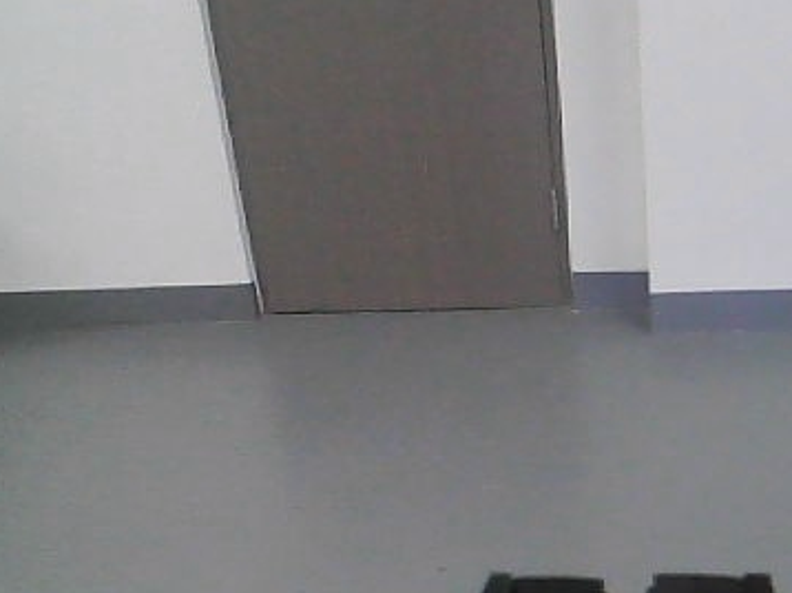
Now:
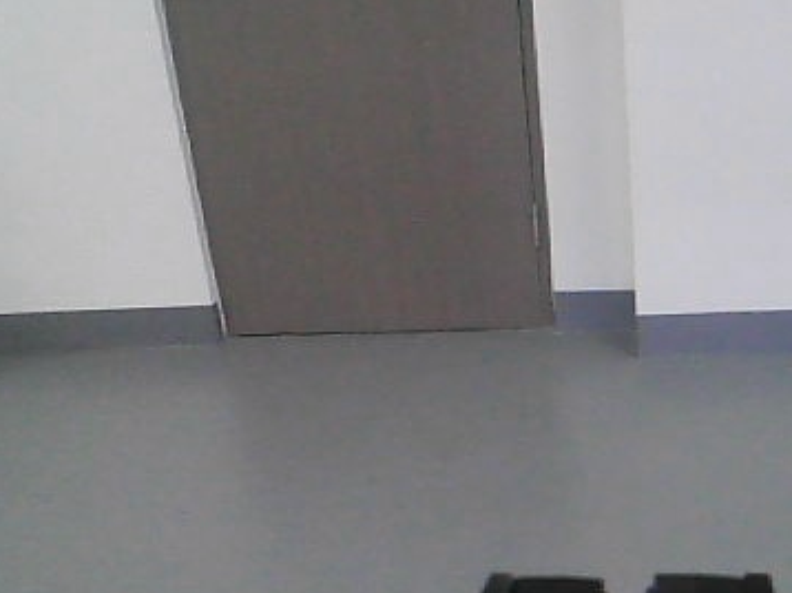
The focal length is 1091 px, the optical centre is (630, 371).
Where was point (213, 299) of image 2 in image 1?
[250, 278]
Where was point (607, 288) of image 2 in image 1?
[623, 269]
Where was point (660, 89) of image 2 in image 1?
[673, 79]
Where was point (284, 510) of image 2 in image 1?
[321, 468]
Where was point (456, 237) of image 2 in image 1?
[480, 221]
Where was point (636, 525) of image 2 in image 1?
[647, 482]
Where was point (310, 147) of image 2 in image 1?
[342, 134]
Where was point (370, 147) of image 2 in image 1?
[399, 134]
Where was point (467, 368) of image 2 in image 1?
[490, 343]
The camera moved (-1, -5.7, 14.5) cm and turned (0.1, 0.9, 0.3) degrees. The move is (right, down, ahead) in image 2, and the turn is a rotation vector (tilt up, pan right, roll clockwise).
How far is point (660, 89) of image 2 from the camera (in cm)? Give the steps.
Same point in image 1: (673, 79)
Lens distortion: small
With the camera's turn undone = (673, 79) rotated by (-0.1, -0.9, -0.3) degrees = (654, 81)
Disparity in y = 81 - 89 = -8 px, too small to triangulate
Depth by eye: about 250.5 cm
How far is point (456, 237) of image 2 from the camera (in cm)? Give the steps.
Same point in image 1: (480, 221)
Lens distortion: small
With the camera's turn undone = (480, 221) rotated by (-0.1, -0.9, -0.3) degrees = (462, 223)
Disparity in y = 223 - 237 = -14 px
Pixels from centre = 223 - 371 = -148 px
Depth = (focal length * move down - pixels from centre * move ahead) / disparity = (1091 * (-5.7) - (-148) * 14.5) / (-14) = (-6218.7 - (-2146)) / (-14) = -4072.7 / (-14) = 290.9 cm
